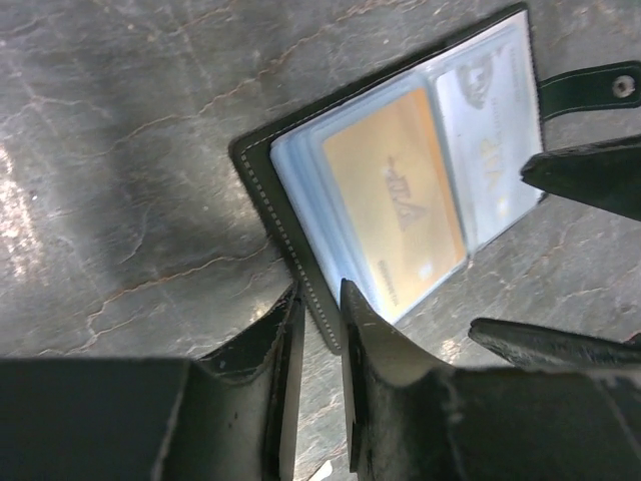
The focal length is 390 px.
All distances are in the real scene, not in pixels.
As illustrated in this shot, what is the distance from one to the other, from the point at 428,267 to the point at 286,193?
8.0 centimetres

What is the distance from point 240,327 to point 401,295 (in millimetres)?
74

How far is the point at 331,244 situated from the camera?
156 mm

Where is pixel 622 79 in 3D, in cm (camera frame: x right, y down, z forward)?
(13.6, -7.4, 17.9)

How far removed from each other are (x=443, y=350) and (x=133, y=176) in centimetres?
17.9

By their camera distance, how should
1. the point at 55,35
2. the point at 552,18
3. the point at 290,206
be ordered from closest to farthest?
the point at 55,35
the point at 290,206
the point at 552,18

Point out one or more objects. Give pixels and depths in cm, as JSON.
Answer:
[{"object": "orange card", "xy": [396, 205], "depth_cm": 16.5}, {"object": "pale blue-grey card", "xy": [486, 150], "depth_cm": 18.6}, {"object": "silver stud", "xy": [624, 86], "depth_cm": 17.9}]

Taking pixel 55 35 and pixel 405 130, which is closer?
pixel 55 35

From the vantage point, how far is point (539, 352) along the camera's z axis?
105mm

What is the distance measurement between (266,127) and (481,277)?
0.149 m

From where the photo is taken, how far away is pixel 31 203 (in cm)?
11.2

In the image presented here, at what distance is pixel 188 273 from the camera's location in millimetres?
139

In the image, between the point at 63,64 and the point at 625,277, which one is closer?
the point at 63,64

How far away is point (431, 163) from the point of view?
17.0 centimetres

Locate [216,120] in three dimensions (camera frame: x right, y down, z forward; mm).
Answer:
(-37, -41, 132)

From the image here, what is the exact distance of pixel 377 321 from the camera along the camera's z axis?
10.5 cm

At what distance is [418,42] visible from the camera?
16.3 cm

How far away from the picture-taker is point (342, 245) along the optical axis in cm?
15.9
